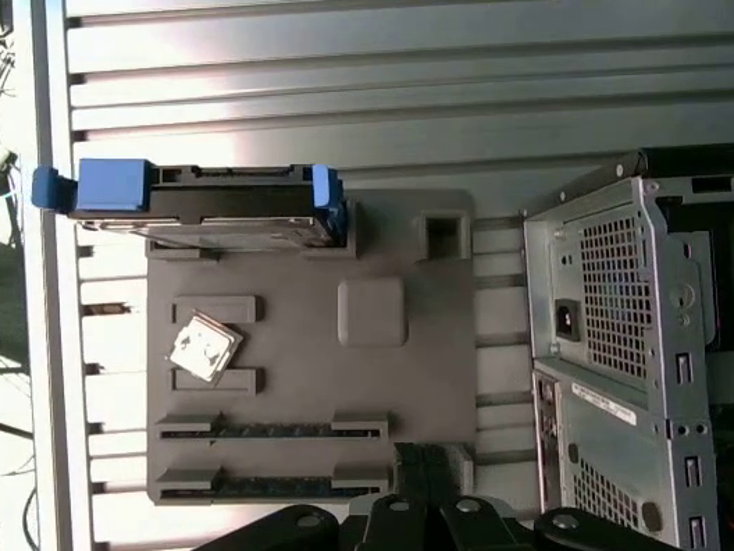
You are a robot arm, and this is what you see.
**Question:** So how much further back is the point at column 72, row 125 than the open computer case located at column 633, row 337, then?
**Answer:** ~12.8 cm

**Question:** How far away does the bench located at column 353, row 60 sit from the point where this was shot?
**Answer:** ~37.6 cm

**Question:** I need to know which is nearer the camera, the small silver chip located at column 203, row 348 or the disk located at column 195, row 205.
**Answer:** the disk

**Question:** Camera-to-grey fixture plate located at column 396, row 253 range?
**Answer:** ~36.9 cm

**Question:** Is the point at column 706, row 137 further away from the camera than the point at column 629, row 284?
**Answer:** yes

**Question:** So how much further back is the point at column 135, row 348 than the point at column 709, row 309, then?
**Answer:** ~17.3 cm

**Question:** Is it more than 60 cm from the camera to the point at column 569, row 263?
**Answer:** no

